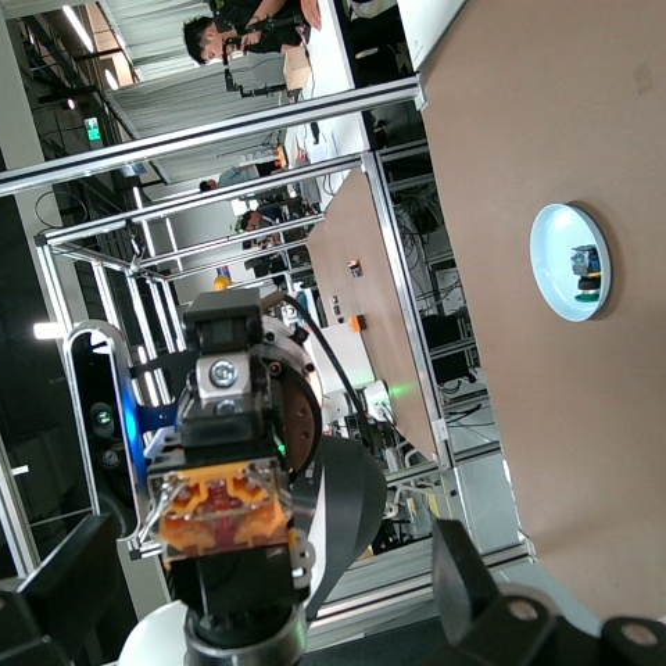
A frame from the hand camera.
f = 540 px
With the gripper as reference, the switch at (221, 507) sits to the left.
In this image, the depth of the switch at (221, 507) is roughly 15 centimetres.
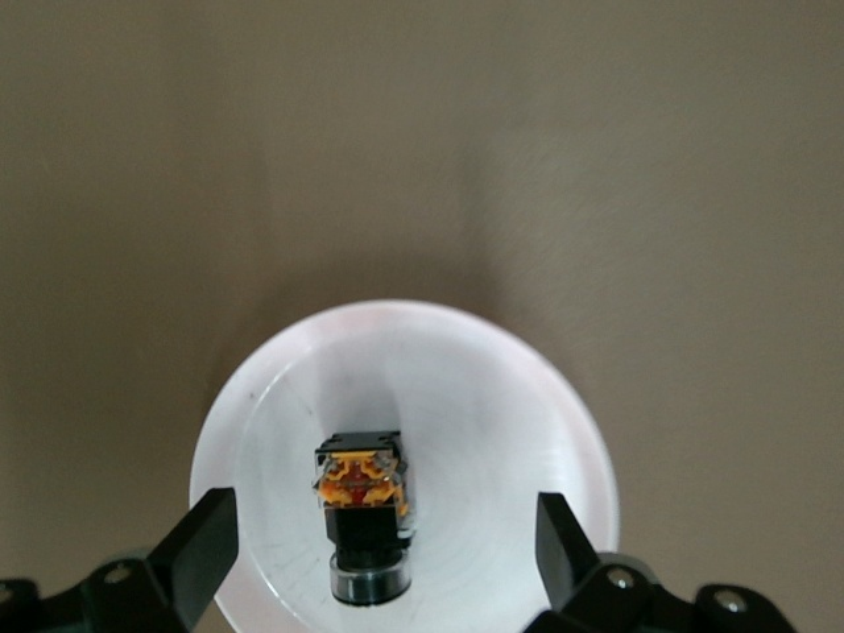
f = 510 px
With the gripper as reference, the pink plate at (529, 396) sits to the right.
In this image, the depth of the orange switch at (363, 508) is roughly 21 centimetres.
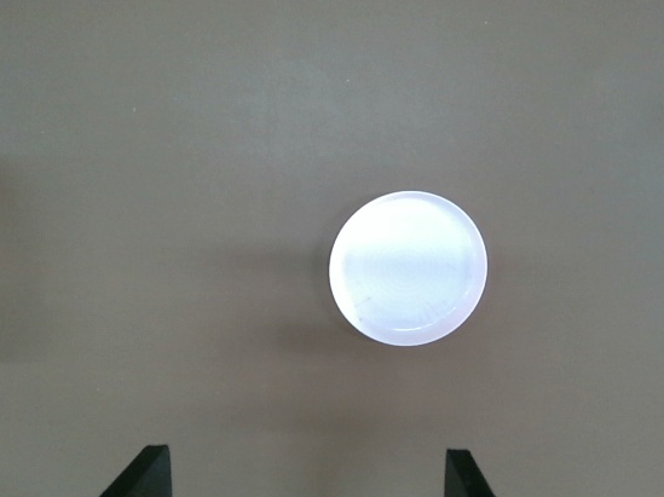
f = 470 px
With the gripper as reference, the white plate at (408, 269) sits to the right.
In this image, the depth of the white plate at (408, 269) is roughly 56 centimetres.
